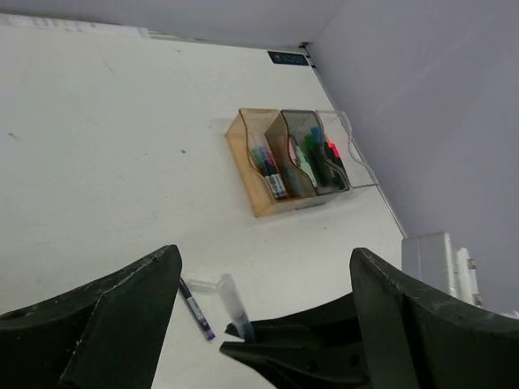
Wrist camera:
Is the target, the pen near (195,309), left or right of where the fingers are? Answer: Left.
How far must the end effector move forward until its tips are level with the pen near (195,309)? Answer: 3.9 inches.
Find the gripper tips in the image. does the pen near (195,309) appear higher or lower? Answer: Lower.
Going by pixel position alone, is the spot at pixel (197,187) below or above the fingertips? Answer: Above.
